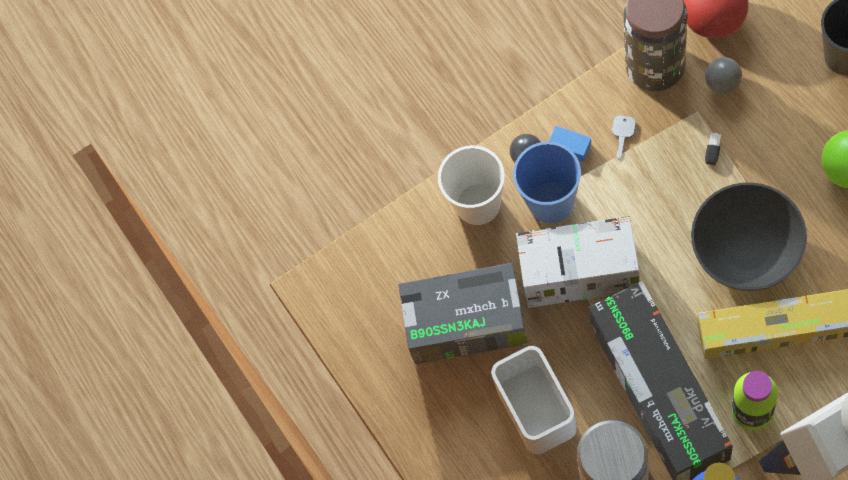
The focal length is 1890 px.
- the bin located at [534, 400] ↔ the bowl located at [748, 236] distance (m): 0.3
- depth reading for the bin located at [534, 400] (m): 2.1
- the point at [456, 298] camera distance (m): 2.1
- more distant of the point at [787, 460] / the bowl located at [748, 236]: bowl located at [748, 236]
